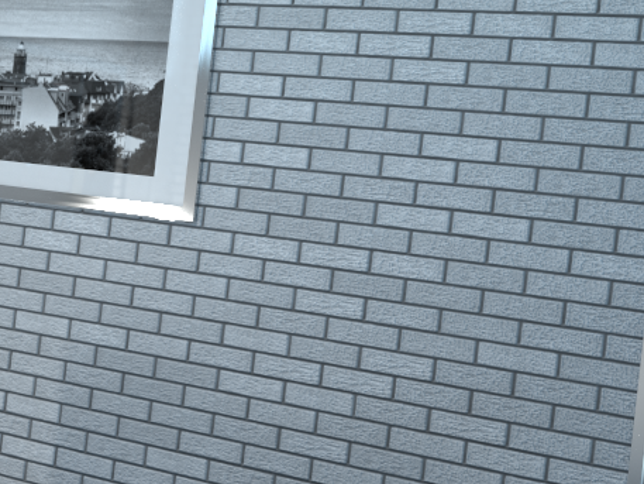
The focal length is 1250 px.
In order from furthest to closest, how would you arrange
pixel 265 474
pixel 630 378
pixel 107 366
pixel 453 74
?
1. pixel 107 366
2. pixel 265 474
3. pixel 453 74
4. pixel 630 378

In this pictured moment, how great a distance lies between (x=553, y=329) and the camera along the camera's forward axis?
11.5 ft

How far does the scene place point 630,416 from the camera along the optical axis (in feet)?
11.2

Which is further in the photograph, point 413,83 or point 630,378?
point 413,83

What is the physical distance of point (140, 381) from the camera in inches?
160

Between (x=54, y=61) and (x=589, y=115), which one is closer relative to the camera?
(x=589, y=115)

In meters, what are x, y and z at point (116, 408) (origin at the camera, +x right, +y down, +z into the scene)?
(-0.68, 0.55, 4.11)

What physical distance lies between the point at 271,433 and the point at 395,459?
0.41 metres

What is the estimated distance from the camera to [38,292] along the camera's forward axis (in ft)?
13.9

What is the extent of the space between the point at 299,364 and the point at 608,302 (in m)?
0.95

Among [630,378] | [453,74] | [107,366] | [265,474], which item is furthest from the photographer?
[107,366]

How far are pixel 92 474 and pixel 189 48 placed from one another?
56.7 inches

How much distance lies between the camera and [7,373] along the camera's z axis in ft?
14.1

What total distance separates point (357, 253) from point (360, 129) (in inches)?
14.7

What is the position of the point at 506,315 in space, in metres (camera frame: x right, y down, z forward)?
(0.52, 0.21, 3.56)

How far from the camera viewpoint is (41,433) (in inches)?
167

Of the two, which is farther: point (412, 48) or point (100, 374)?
point (100, 374)

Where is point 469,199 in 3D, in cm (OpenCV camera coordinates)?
(42, -12, 361)

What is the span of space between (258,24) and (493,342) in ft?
4.04

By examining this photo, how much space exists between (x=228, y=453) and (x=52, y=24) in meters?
1.57

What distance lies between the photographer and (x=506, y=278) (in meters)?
3.56

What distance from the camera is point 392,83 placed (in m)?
3.72

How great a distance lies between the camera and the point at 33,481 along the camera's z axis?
4.25m
